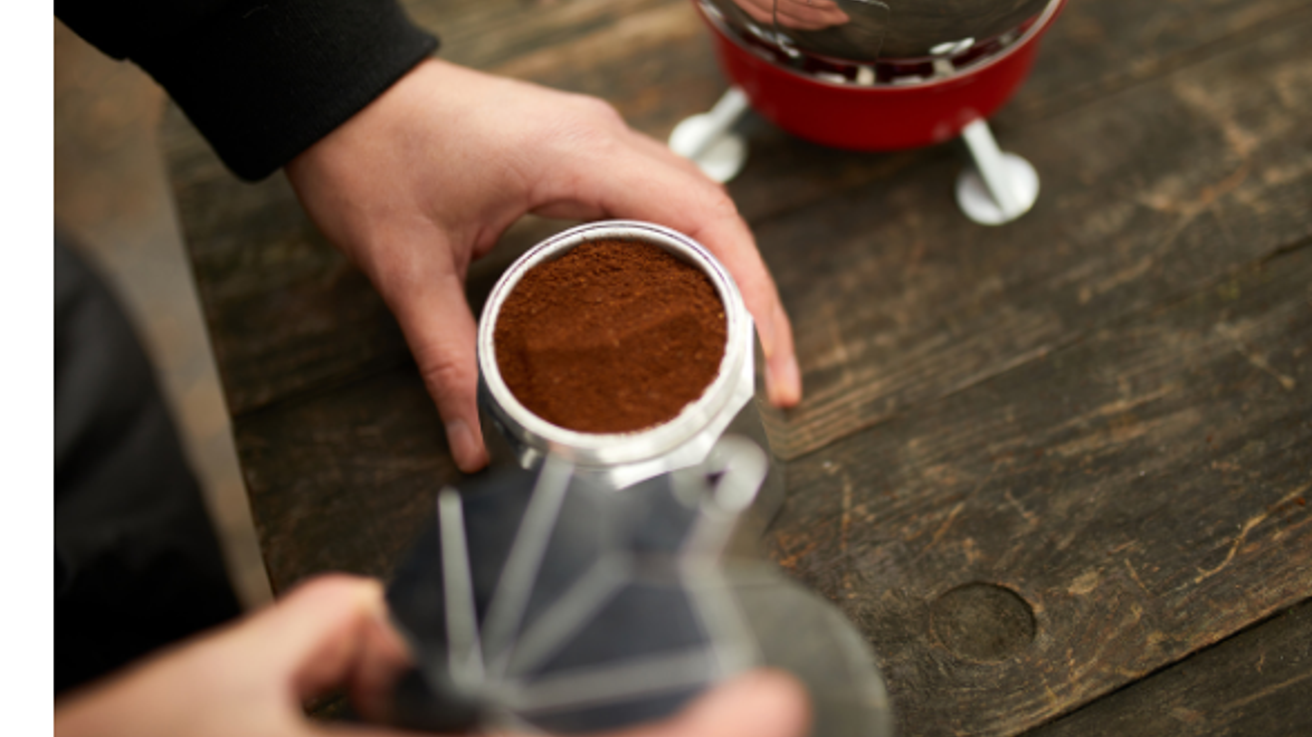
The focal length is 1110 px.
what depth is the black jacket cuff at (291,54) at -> Depth: 12.9 inches.
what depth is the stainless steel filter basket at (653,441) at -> Depth: 10.3 inches.
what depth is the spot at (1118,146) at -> Depth: 15.3 inches.
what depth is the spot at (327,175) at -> Depth: 13.3 inches.
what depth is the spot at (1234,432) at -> Depth: 13.7 inches.
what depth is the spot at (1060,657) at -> Depth: 12.7 inches.
